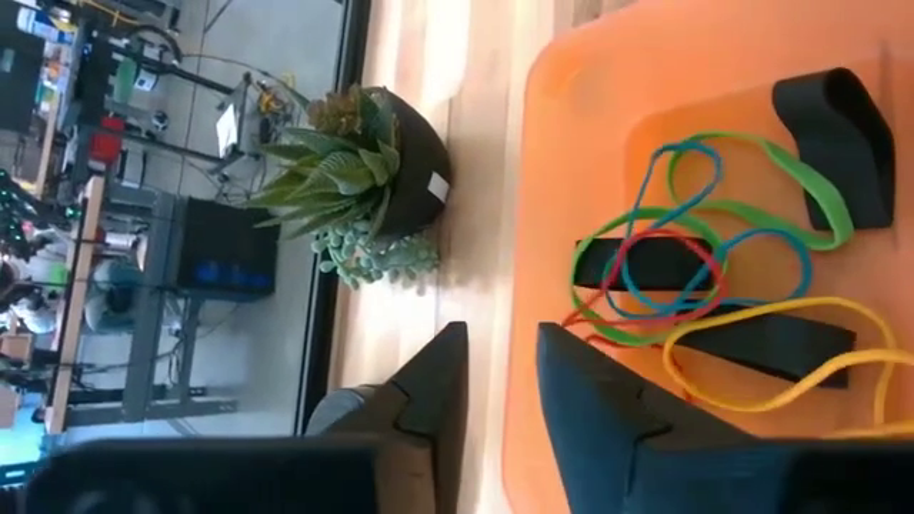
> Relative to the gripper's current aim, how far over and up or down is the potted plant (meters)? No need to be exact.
0.06 meters to the left and 0.01 meters up
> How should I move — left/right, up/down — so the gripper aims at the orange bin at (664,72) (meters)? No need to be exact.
0.07 meters to the right and 0.06 meters up
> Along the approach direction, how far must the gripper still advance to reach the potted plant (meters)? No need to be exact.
Around 0.15 meters
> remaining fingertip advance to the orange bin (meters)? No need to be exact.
Around 0.11 meters
